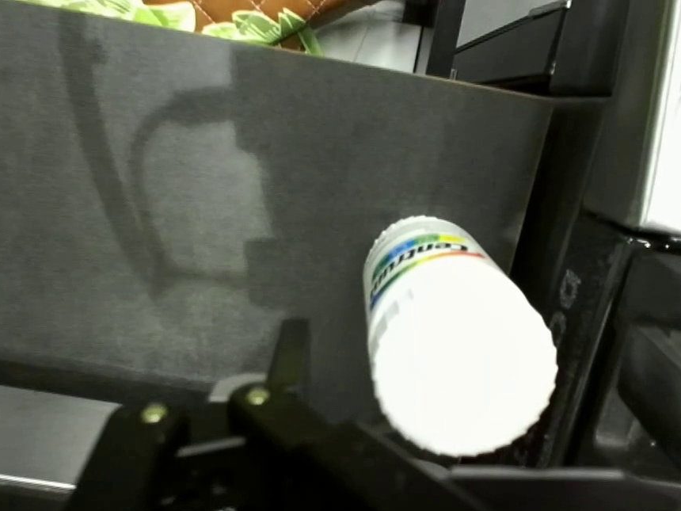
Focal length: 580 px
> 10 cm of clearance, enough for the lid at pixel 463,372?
yes
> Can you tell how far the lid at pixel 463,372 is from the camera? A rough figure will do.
0.17 m.
